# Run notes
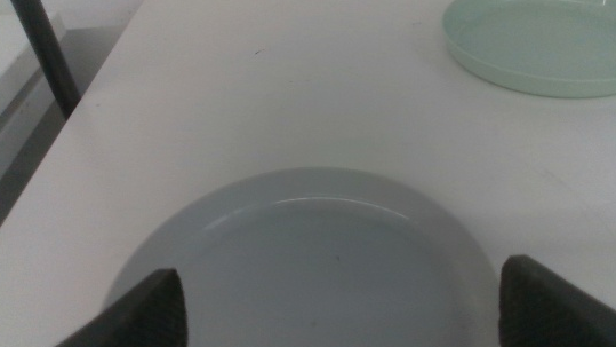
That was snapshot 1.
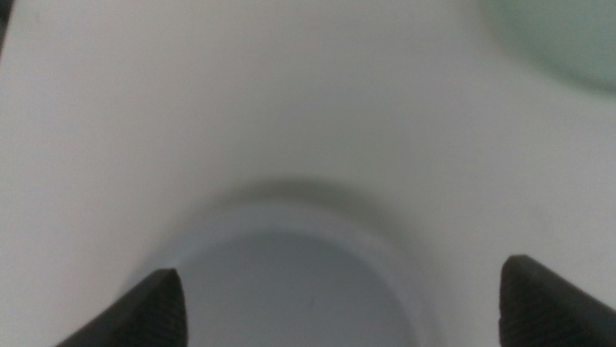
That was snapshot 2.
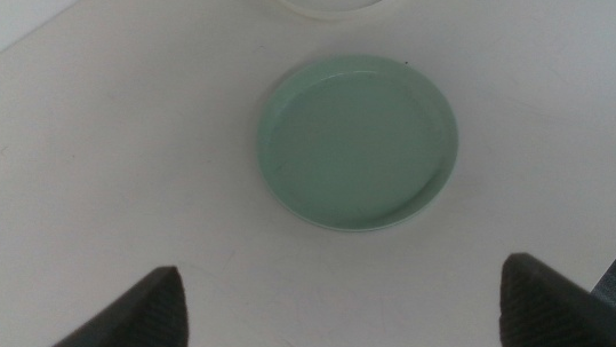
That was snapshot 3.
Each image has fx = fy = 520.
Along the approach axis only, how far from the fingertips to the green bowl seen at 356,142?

Roughly 38.0 cm

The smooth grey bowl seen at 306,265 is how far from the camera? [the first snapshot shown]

Roughly 27.6 cm

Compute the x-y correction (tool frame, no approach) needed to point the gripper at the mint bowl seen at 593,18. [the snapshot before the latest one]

17.9 cm right, 3.9 cm up

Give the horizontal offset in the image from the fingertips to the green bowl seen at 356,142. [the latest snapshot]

2.2 cm right

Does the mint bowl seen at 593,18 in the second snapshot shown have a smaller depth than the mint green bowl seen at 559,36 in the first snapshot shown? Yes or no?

Yes

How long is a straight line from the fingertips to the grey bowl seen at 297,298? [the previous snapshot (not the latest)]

Roughly 18.1 cm

